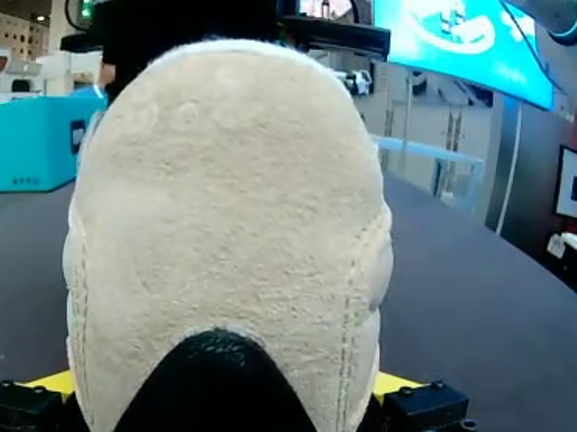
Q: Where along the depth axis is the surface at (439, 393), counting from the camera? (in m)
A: 0.075 m
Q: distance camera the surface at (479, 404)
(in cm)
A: 12.4 cm
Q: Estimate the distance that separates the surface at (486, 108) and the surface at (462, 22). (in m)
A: 1.881 m
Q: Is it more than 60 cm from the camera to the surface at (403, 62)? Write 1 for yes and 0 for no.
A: 1
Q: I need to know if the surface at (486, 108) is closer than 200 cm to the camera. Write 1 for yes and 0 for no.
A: 0
